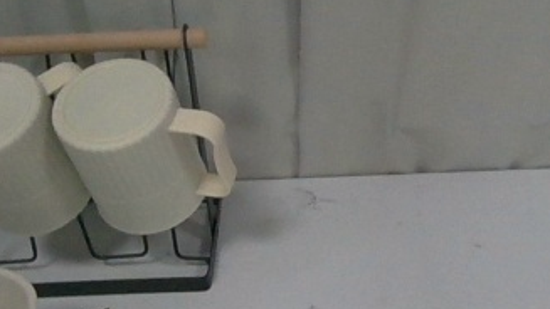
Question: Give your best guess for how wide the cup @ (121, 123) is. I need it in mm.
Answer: 80 millimetres

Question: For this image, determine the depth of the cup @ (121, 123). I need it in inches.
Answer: 15.5 inches

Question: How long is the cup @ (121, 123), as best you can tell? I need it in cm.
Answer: 11.4 centimetres

